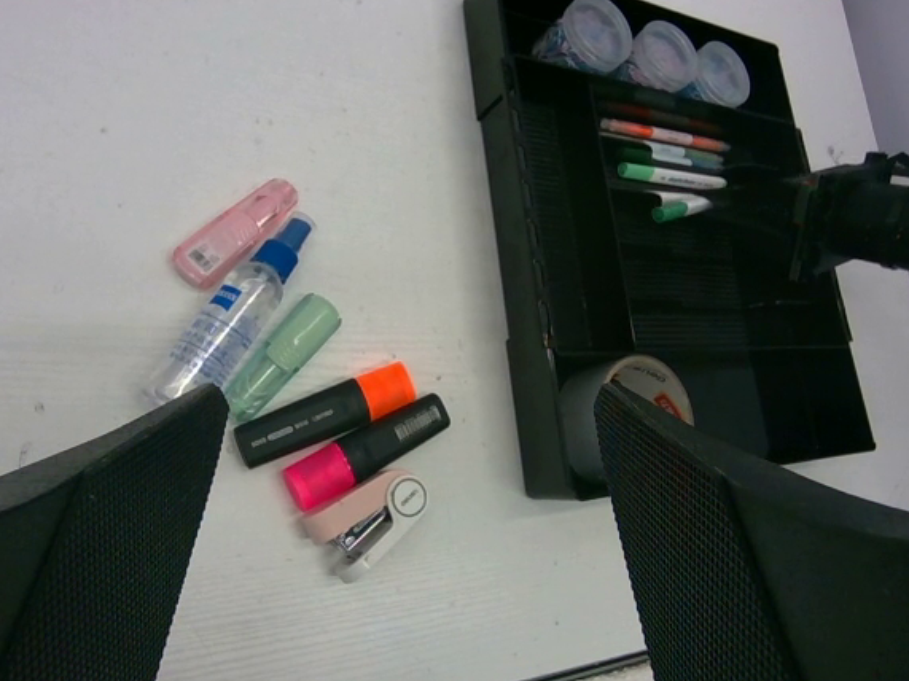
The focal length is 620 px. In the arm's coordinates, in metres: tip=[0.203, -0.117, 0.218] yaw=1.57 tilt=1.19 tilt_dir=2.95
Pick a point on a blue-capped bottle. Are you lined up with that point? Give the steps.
Blue-capped bottle: at (209, 350)
Spot straight below the gripper: (246, 481)
Offset right in the image ~ -0.029 m
Offset up in the image ~ 0.062 m
Image right, in the arm's axes = (cos(yaw), sin(yaw)) = (cos(1.57), sin(1.57)) = (0.001, 1.000)
Image up, in the arm's axes = (-sin(yaw), cos(yaw)) = (-1.000, 0.001)
Move = offset right * image right + offset up * image up = -0.029 * (0.001, 1.000) + 0.062 * (-1.000, 0.001) = (-0.062, -0.029) m
Target = tip + move = (0.203, -0.117) + (-0.062, -0.029) = (0.141, -0.146) m
Length of the move = sqrt((-0.062)**2 + (-0.029)**2) = 0.068 m
Lined up (within 0.02 m)? 0.068 >= 0.02, so no
